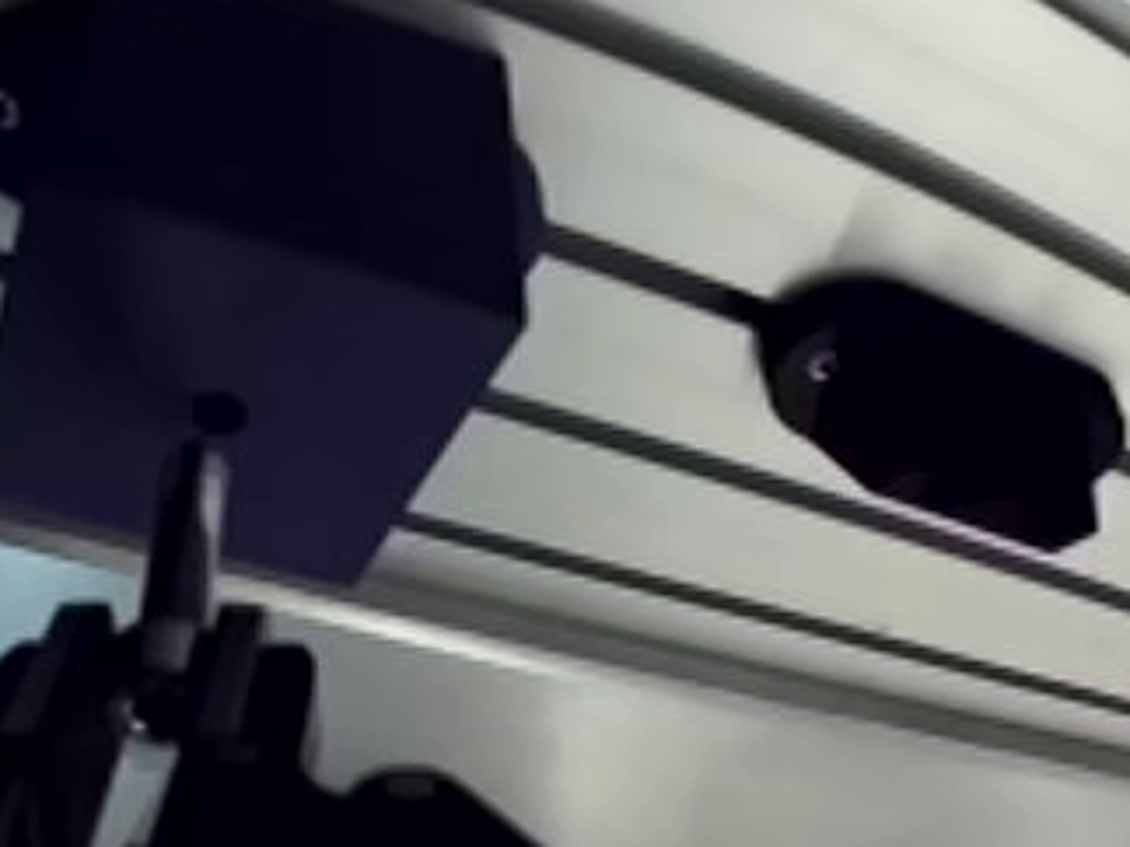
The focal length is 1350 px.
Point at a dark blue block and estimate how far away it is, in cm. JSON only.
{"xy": [257, 162], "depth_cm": 19.3}
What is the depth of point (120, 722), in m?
0.164
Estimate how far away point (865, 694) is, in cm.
41.4
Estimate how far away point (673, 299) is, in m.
0.287
